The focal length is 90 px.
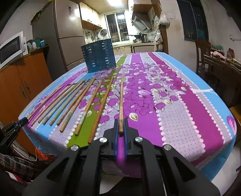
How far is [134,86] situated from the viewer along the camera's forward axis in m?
0.23

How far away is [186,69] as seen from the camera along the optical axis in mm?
280

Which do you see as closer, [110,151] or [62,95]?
[110,151]

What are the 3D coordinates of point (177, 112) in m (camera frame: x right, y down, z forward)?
(0.096, 0.021, 0.137)

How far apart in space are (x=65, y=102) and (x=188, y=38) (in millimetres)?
1956

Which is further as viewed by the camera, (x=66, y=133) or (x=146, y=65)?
(x=146, y=65)

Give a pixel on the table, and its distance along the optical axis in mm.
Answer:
[173, 120], 125 mm

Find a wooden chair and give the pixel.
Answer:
(202, 55)

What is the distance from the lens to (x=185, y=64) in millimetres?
1314

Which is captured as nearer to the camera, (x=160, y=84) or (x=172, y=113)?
(x=172, y=113)

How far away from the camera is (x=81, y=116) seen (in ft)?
0.54

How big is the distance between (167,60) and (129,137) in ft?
1.56

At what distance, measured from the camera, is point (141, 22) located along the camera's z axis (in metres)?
1.65

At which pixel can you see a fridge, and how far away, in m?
[67, 35], 0.787 m

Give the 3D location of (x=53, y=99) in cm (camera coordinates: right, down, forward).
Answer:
(-24.5, 0.0, 26.7)

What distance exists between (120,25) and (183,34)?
2700 millimetres

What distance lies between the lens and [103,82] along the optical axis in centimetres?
28.8

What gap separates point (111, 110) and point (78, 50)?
1262mm

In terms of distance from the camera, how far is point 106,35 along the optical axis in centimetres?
289.9

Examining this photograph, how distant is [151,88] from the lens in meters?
0.21
